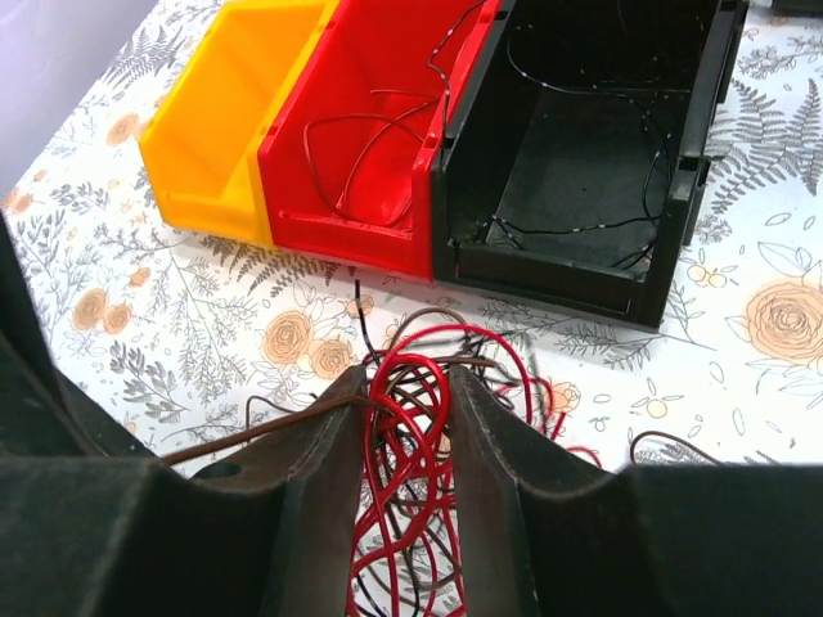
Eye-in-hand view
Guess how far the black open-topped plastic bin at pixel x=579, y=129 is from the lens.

323 mm

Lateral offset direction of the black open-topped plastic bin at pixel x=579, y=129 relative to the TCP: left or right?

Right

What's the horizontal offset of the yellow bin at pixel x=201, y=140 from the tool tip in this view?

Left by 168 mm

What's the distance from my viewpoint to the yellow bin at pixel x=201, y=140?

400 mm

